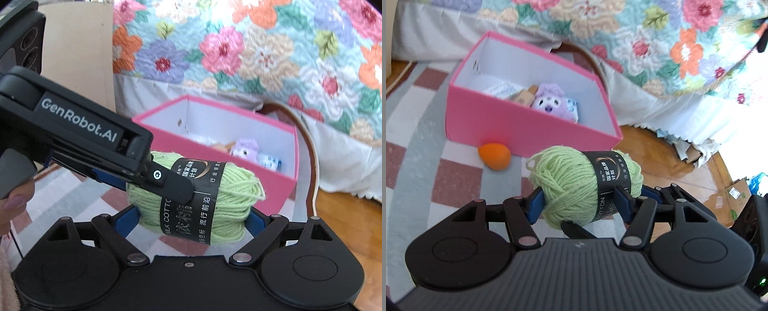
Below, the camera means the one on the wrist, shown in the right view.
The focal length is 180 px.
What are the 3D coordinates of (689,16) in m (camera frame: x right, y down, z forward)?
(0.314, -0.371, 0.325)

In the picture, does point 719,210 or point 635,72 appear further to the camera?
point 719,210

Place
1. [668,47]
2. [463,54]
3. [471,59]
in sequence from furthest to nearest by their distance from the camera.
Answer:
[668,47], [463,54], [471,59]

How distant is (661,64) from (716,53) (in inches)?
10.68

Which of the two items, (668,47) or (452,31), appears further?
(668,47)

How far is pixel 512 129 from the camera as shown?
23.6cm

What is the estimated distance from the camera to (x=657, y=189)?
0.189 metres

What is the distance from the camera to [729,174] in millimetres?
1480

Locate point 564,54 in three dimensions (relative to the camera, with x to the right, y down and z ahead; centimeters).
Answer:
(-4.0, -26.4, 46.2)

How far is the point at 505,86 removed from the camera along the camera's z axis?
0.336 metres

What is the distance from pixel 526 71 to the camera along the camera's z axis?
14.59 inches

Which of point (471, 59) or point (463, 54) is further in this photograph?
point (463, 54)

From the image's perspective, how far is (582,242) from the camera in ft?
0.198

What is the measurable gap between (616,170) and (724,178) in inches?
84.72

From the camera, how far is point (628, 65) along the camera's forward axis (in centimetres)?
41.6

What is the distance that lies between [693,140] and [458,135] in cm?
73.4

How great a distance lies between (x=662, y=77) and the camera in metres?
0.417

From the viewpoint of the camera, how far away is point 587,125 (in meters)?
0.407

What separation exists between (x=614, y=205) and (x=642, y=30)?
0.401m

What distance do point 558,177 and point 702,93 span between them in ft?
2.271

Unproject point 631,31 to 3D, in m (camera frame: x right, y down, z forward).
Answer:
(0.126, -0.275, 0.344)

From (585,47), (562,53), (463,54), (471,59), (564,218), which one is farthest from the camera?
(562,53)

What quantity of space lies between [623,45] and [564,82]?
0.575ft
